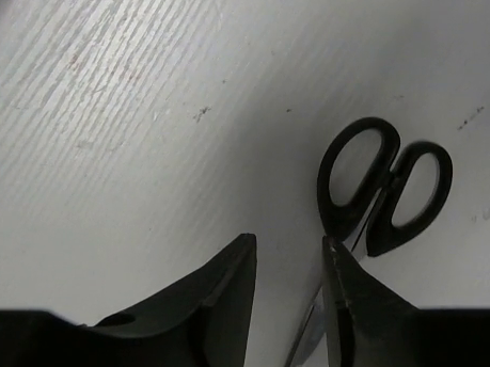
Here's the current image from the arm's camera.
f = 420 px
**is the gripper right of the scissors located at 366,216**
No

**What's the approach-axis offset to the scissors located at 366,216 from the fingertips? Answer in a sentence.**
Ignoring sideways offset, the scissors located at 366,216 is ahead of the fingertips along the approach axis by 4.0 cm.

